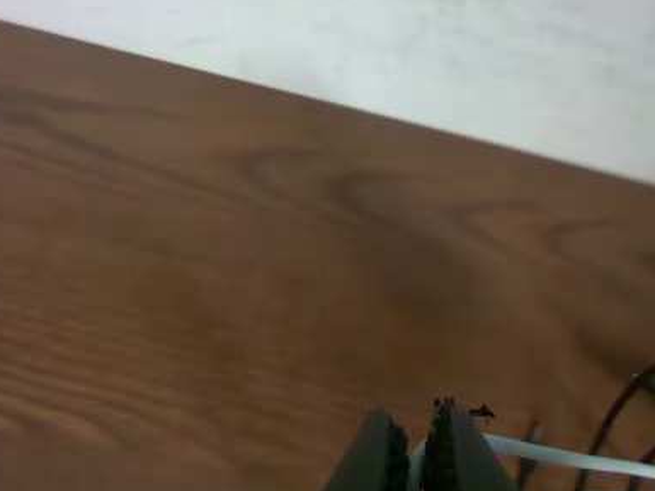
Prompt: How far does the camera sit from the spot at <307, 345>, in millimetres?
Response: ~422 millimetres

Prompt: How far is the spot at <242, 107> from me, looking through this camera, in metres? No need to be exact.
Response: ~0.55 metres

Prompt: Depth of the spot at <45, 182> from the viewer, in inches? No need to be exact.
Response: ~19 inches

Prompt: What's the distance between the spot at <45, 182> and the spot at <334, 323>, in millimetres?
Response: ~258 millimetres

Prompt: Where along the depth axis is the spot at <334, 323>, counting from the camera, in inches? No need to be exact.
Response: ~17 inches

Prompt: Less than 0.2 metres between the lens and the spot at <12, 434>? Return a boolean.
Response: false

